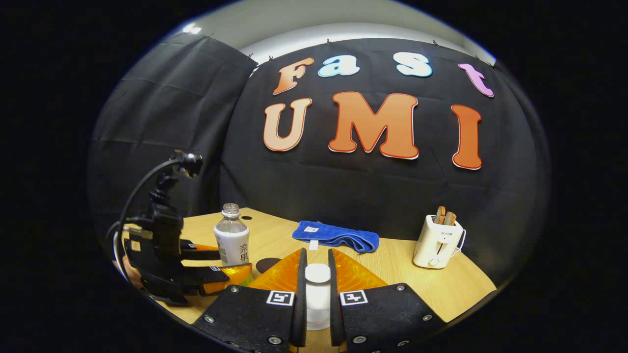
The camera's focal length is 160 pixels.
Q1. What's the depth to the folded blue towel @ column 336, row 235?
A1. about 51.3 centimetres

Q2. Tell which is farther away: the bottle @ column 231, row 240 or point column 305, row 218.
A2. point column 305, row 218

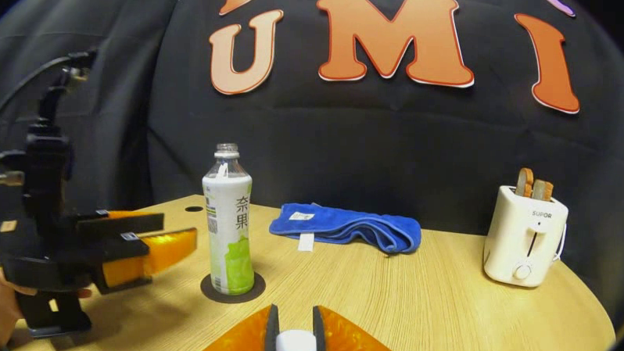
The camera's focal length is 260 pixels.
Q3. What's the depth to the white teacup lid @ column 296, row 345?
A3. about 9.2 centimetres

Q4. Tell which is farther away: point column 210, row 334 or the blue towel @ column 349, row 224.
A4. the blue towel @ column 349, row 224

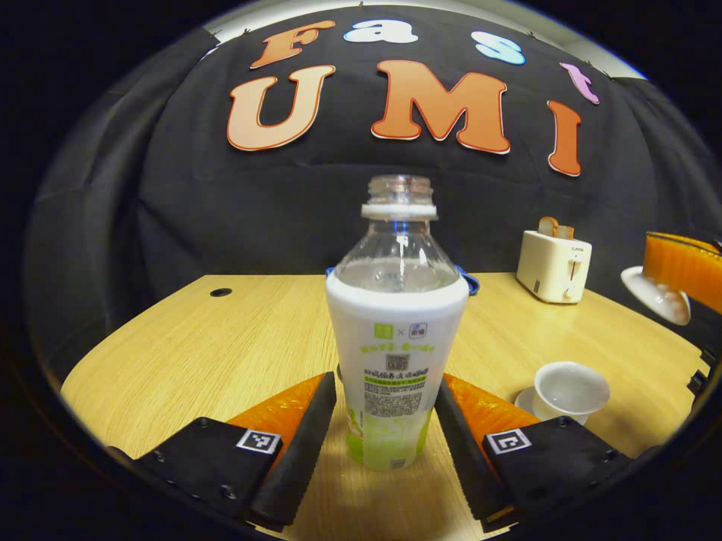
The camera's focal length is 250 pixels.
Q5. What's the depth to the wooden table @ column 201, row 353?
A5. about 25.8 centimetres

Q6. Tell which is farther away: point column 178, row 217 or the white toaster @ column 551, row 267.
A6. point column 178, row 217

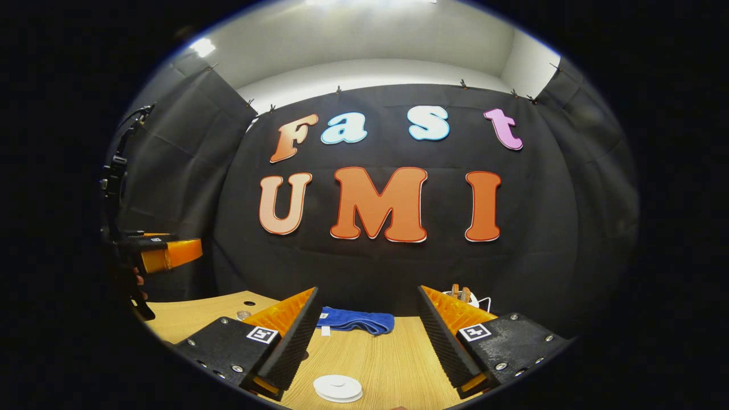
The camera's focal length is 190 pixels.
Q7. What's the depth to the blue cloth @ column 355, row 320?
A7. about 48.6 centimetres

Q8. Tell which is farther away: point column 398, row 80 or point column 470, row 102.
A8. point column 398, row 80

